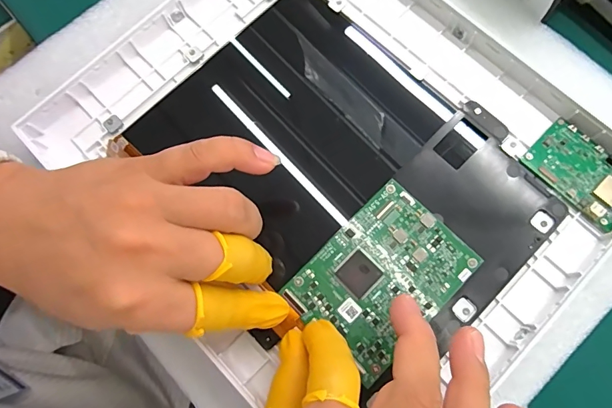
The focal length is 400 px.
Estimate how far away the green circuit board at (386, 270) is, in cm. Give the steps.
Edge pixels: (419, 201), (303, 321)
Real span ≈ 9.3 cm
Span in pixels = √((419 - 303)² + (321 - 201)²) = 167 px
Depth = focal length × real span / span in pixels = 400 × 9.3 / 167 = 22.3 cm
